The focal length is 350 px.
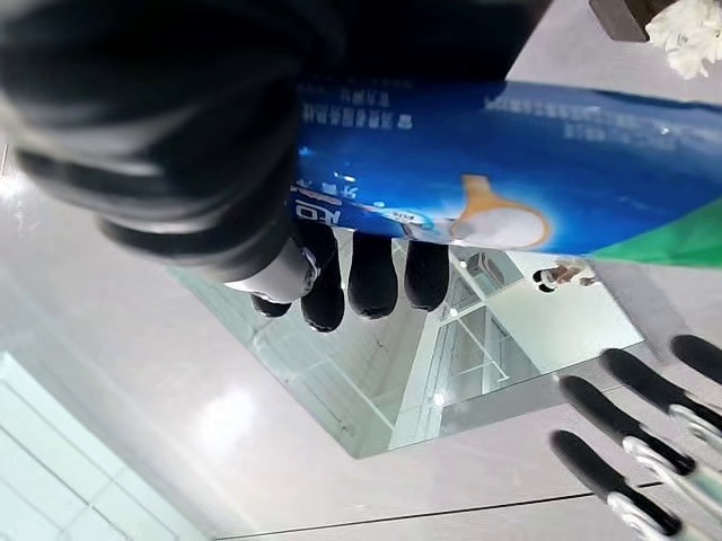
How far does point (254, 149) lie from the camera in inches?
2.69

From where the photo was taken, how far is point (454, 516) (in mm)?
821

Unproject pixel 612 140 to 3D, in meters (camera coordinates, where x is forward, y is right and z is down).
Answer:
(0.074, 0.056, -0.031)

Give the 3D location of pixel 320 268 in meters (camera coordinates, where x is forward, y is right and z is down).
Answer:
(0.116, -0.007, -0.006)

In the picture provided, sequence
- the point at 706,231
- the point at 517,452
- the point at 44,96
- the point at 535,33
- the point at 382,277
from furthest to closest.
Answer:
the point at 517,452, the point at 535,33, the point at 382,277, the point at 706,231, the point at 44,96

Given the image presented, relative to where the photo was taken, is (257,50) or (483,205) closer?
(257,50)

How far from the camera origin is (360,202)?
9.5cm

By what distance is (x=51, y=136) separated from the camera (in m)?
0.055

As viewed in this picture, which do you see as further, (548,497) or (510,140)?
(548,497)

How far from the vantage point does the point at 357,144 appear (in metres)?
0.086

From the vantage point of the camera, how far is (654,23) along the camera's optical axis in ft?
1.082

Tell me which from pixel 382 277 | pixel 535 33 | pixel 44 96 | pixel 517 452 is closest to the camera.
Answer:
pixel 44 96

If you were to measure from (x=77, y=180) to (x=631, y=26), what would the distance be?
496 mm

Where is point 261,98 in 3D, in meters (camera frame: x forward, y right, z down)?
(0.064, -0.015, -0.035)

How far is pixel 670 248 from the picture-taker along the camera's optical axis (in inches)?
3.24

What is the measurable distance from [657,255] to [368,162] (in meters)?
0.074

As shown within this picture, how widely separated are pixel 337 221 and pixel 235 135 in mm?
43

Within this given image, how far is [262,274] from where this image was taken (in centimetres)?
9.8

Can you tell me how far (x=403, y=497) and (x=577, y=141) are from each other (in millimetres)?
926

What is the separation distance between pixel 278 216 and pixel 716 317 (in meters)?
0.618

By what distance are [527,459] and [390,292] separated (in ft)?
2.300

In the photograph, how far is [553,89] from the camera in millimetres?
79

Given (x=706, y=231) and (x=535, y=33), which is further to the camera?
(x=535, y=33)
